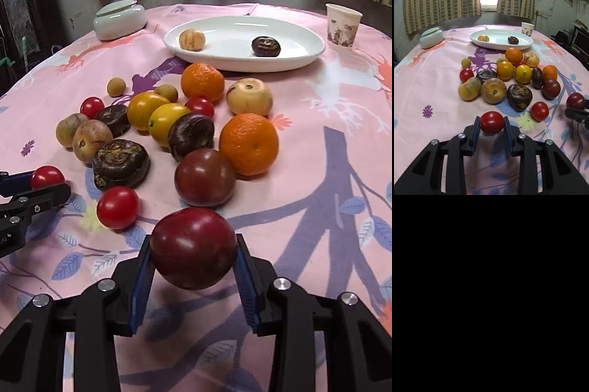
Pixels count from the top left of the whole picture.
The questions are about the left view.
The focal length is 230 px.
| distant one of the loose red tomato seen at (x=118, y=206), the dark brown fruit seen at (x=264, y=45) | dark brown fruit |
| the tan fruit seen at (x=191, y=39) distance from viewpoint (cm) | 30.4 |
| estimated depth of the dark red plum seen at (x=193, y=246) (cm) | 9.4 |
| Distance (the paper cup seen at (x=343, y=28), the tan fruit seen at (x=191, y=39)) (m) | 0.277 |
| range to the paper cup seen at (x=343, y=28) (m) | 0.282 |
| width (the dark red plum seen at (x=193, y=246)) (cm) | 3.9 |
